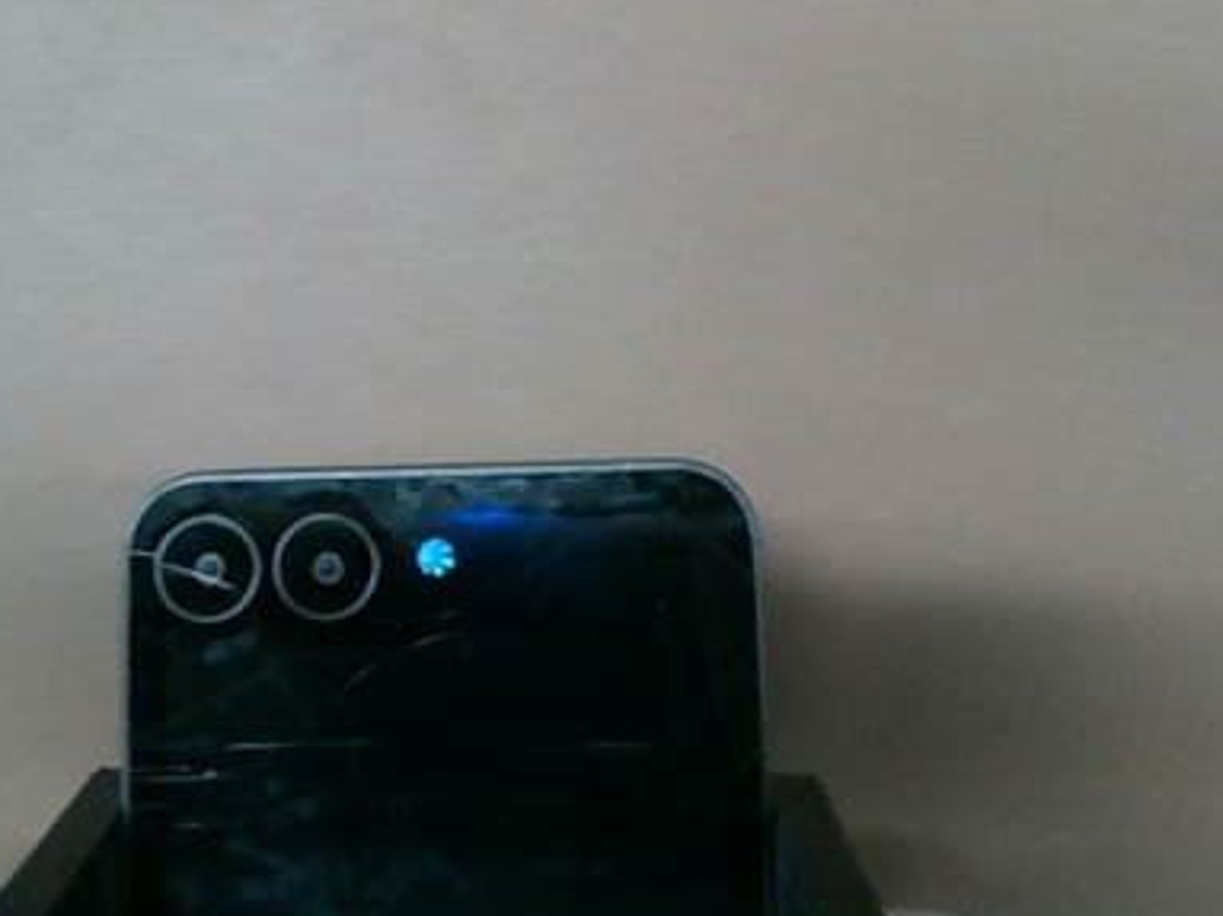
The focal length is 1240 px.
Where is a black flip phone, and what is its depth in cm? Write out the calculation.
Position in the image: (448, 703)
Opposite edges: (125, 788), (764, 780)
Span in the image = sqrt((764 - 125)**2 + (788 - 780)**2) = 639 px
Actual span ~ 6.9 cm
Distance = focal length * actual span / span in the image = 1240 * 6.9 / 639 = 13.4 cm
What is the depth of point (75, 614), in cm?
18.1
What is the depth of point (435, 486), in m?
0.14
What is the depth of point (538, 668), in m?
0.13
